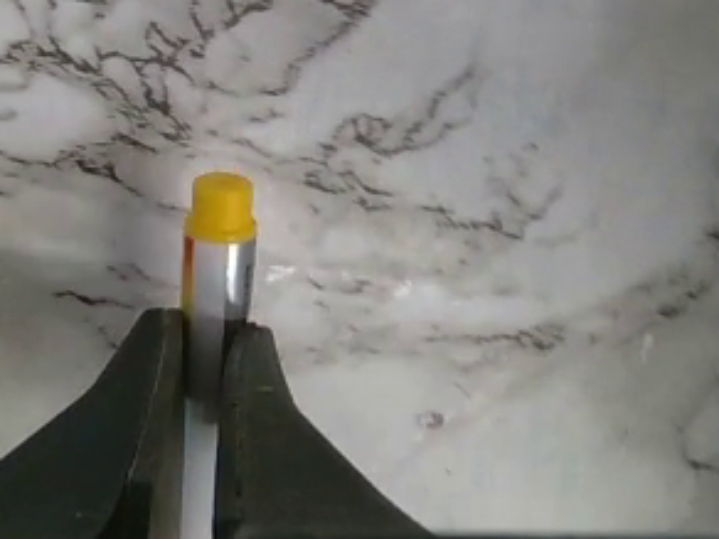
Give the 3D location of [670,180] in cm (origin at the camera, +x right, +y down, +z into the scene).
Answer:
(6.1, -1.8, 19.9)

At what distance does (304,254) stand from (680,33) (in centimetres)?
8.3

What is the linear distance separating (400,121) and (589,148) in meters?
0.041

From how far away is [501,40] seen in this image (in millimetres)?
171

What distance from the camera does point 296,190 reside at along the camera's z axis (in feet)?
0.544

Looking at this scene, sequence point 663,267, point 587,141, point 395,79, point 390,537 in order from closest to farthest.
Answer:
point 390,537 → point 395,79 → point 587,141 → point 663,267

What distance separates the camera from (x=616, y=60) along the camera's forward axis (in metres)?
0.183

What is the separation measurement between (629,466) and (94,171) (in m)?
0.140

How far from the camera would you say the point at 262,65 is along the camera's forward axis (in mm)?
155

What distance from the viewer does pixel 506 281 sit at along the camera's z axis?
0.192m

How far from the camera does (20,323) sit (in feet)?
0.507

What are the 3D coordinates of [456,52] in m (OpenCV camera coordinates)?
(0.016, -0.038, 0.169)

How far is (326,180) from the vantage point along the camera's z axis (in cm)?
16.8

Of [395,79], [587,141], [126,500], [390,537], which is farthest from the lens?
[587,141]

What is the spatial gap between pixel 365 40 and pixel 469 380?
73mm

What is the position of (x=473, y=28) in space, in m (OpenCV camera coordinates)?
(0.019, -0.042, 0.168)

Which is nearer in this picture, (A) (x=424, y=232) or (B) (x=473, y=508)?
(A) (x=424, y=232)

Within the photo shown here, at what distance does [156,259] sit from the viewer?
160mm

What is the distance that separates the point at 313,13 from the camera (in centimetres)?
15.5

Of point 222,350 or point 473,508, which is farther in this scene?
point 473,508

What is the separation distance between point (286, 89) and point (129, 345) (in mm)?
54

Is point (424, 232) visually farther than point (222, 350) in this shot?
Yes
